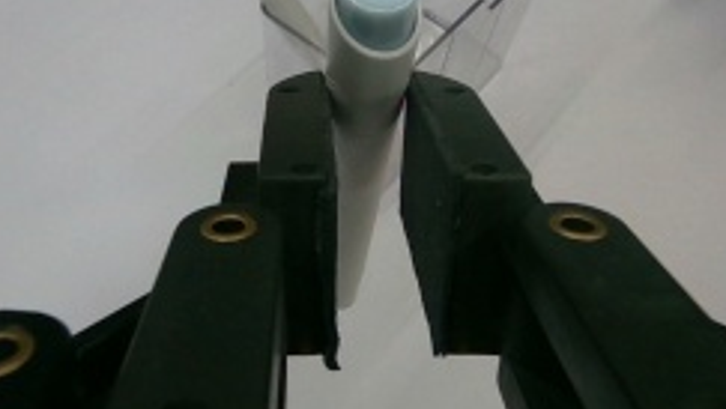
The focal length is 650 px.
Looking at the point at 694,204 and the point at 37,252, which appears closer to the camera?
the point at 37,252

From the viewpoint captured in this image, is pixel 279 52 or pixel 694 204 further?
pixel 694 204

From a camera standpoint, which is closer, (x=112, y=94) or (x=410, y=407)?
(x=410, y=407)

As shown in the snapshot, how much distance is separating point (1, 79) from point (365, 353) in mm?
239

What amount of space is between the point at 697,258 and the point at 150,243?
0.258 meters

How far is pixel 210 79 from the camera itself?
0.342m

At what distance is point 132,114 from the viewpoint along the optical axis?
328 mm

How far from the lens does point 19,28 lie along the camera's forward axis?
1.136 feet

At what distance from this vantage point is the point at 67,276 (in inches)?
11.39

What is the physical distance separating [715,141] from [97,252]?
317 mm

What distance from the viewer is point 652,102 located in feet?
1.169

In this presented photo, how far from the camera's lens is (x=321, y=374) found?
0.919 feet

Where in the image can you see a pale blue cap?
[377, 1]

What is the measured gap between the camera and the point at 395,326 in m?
0.292

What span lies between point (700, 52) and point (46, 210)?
1.189 feet

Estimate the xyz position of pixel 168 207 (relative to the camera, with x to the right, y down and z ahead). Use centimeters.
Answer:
(-9.4, 0.1, 30.8)

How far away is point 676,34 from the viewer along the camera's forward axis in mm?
379

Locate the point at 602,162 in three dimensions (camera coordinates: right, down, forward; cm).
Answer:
(12.1, -2.2, 33.8)
